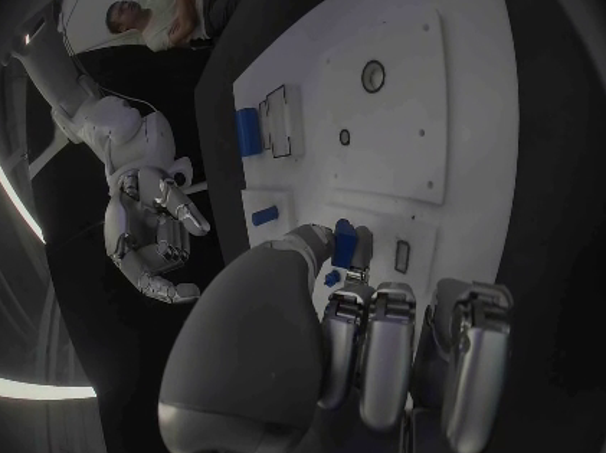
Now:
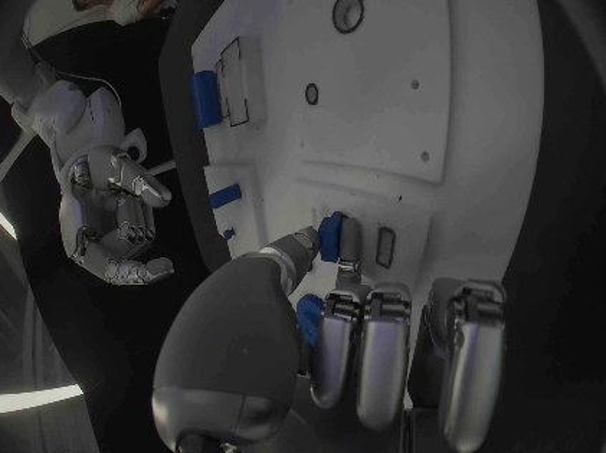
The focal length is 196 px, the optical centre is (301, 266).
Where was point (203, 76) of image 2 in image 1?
[247, 113]
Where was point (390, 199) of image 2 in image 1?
[405, 218]
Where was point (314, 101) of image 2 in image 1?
[346, 142]
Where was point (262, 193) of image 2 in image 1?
[298, 215]
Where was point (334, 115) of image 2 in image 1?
[362, 154]
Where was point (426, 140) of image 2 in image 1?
[431, 172]
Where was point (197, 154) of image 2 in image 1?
[232, 178]
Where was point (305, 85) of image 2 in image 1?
[340, 130]
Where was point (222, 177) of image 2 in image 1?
[260, 200]
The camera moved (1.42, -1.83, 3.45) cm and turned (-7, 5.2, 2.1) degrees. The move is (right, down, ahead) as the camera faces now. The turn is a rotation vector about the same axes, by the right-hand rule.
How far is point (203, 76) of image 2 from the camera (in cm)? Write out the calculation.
Match in image 1: (247, 113)
Lens distortion: too large to triangulate
Estimated depth: about 17.9 cm
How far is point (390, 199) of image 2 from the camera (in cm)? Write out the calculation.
Match in image 1: (405, 218)
Lens distortion: too large to triangulate
Estimated depth: about 11.6 cm
